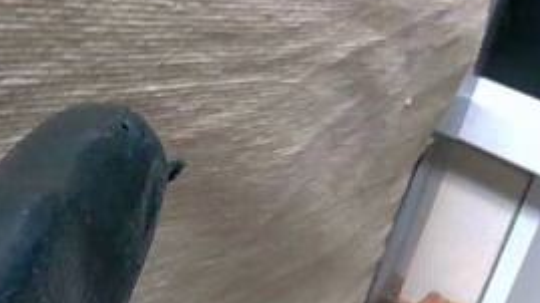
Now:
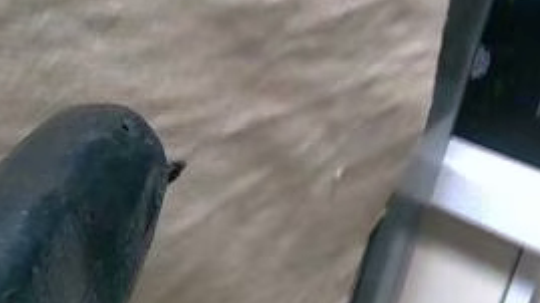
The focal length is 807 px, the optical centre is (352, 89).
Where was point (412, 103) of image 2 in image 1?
[469, 34]
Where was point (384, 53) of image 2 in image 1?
out of view
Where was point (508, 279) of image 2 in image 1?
[517, 208]
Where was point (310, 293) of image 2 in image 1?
[369, 219]
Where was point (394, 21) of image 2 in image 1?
out of view
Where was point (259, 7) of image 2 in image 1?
out of view
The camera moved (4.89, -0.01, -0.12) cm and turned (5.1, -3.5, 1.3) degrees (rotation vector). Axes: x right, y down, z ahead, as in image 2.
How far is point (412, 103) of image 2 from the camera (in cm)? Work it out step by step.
Match in image 1: (469, 34)
Lens distortion: small
With the camera's turn undone = (469, 34) rotated by (-5.1, 3.5, -1.3) degrees = (519, 103)
Parallax in x = 519 - 412 = 107 px
Pixels from centre = 519 - 352 = 167 px
Depth = (focal length * move right - pixels from centre * move ahead) / parallax = (807 * 4.89 - 167 * (-0.12)) / 107 = (3946.23 - (-20.04)) / 107 = 3966.27 / 107 = 37.1 cm
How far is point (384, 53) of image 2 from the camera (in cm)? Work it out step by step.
Match in image 1: out of view, so can't triangulate
Depth ~ 33.0 cm
